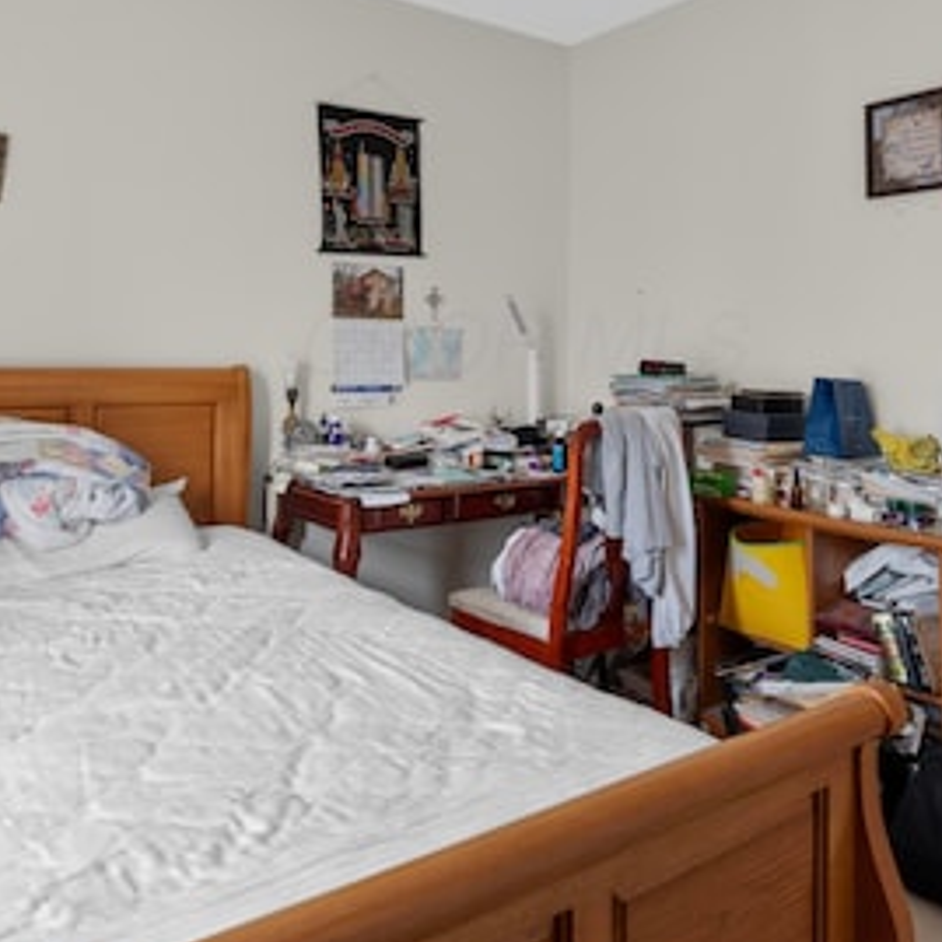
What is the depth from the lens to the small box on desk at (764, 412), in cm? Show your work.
Opposite edges: (724, 414), (804, 418)
Actual span parallel to the image plane ≈ 23.5 cm
Span in pixels = sqrt((804 - 724)^2 + (418 - 414)^2) = 80 px
Focal length ≈ 970 px
Distance = focal length * actual span / span in pixels = 970 * 23.5 / 80 = 284.9 cm
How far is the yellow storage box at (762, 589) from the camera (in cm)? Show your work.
Opposite edges: (767, 537), (767, 646)
Actual span parallel to the image plane ≈ 30.8 cm
Span in pixels = 646 - 537 = 109 px
Distance = focal length * actual span / span in pixels = 970 * 30.8 / 109 = 274.1 cm
